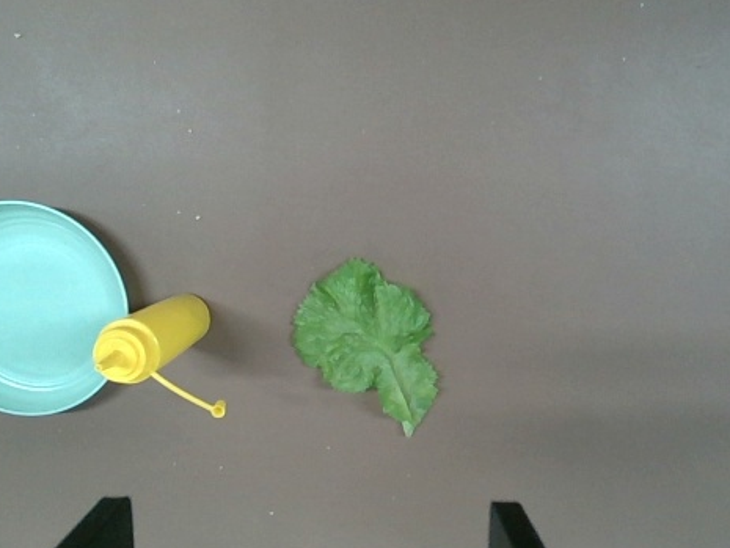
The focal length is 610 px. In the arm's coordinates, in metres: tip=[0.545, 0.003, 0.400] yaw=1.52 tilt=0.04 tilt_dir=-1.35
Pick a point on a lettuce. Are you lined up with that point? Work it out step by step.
Lettuce: pixel (366, 338)
Where the gripper would land: (358, 306)
Error right in the image ~ 0.008 m
Error up in the image ~ -0.030 m
Image right, in the arm's axes = (cos(yaw), sin(yaw)) = (cos(1.52), sin(1.52)) = (0.051, 0.999)
Image up, in the arm's axes = (-sin(yaw), cos(yaw)) = (-0.999, 0.051)
Move = error right * image right + error up * image up = 0.008 * (0.051, 0.999) + (-0.030) * (-0.999, 0.051) = (0.030, 0.006) m
Goal = tip + move = (0.545, 0.003) + (0.030, 0.006) = (0.575, 0.009) m
Distance to move = sqrt(0.030**2 + 0.006**2) = 0.031 m
Lined up (within 0.02 m)? 0.031 >= 0.02, so no
